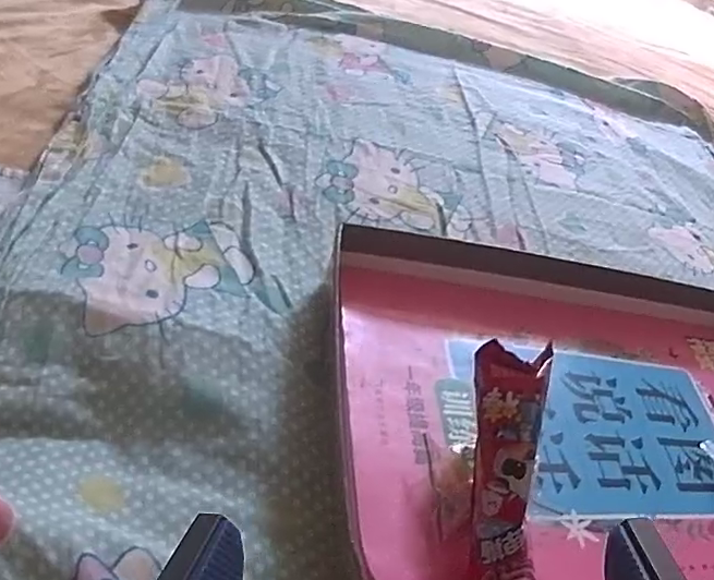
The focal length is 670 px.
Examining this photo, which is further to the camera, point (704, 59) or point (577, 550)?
point (704, 59)

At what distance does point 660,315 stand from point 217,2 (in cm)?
52.7

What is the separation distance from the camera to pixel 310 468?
0.933 feet

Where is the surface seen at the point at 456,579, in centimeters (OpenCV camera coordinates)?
(3.7, 11.3, 24.4)

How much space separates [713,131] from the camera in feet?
2.554

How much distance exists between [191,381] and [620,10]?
122.2 centimetres

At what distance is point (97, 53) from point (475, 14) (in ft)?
1.765

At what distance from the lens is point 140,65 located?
52.2 cm

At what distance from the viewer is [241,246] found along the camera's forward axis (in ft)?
1.273

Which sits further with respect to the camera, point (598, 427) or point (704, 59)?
point (704, 59)

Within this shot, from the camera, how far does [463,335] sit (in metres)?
0.368

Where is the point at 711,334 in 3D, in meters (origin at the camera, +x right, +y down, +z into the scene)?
(0.252, 0.028, 0.433)

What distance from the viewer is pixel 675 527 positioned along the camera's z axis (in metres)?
0.290

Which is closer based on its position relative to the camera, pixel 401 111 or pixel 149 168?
pixel 149 168

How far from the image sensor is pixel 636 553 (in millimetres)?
96

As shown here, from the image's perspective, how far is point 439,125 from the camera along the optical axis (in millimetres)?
567

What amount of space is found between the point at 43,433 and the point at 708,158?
2.425 ft

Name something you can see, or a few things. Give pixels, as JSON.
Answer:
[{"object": "tray", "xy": [353, 390]}]
